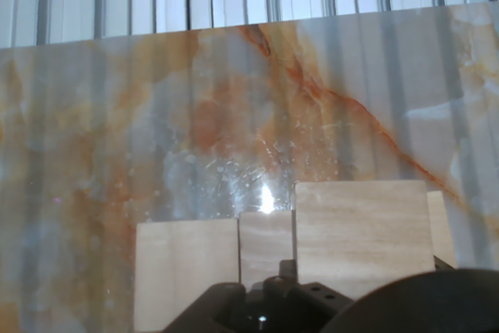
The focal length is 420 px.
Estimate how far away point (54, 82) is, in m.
0.319
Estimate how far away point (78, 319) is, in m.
0.285
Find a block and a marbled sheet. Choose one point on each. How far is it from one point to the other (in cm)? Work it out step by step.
Block: pixel (187, 260), depth ≈ 23.8 cm
Marbled sheet: pixel (168, 126), depth ≈ 31.4 cm
Gap in the image plane ≈ 9.0 cm
Depth gap = 31.4 − 23.8 = 7.6 cm
Distance = √(gap in the image plane² + depth gap²) = √(9.0² + 7.6²) = 11.8 cm
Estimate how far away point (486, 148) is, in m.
0.317
